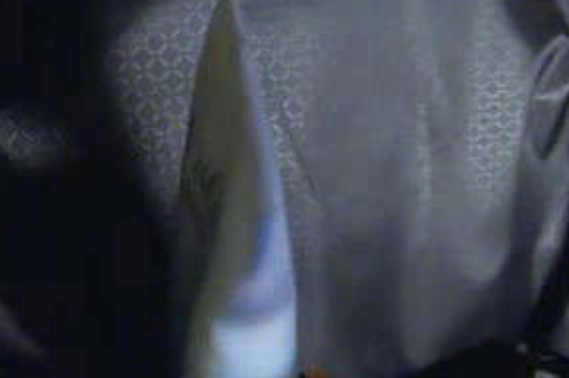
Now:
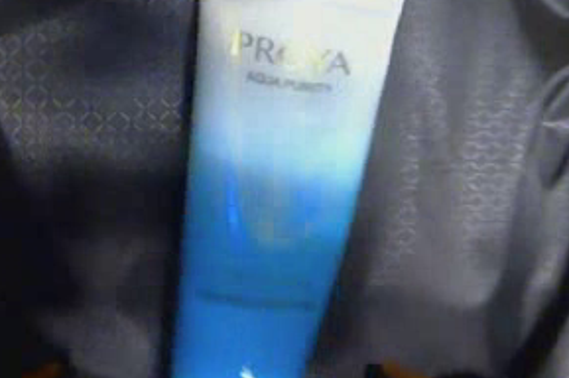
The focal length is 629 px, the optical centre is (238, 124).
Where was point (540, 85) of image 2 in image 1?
[531, 61]
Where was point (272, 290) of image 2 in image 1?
moved
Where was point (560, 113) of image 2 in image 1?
[549, 85]
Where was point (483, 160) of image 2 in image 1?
[486, 140]
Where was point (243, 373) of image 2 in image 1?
moved
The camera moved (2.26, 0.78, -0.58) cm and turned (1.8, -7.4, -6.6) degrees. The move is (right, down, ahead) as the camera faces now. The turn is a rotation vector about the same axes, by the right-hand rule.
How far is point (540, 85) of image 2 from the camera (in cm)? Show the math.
Same point in image 1: (531, 61)
Lens distortion: too large to triangulate
Depth by eye ≈ 16.6 cm
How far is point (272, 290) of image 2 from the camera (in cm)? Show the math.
Same point in image 1: it moved, so can't triangulate
Depth by eye ≈ 13.8 cm
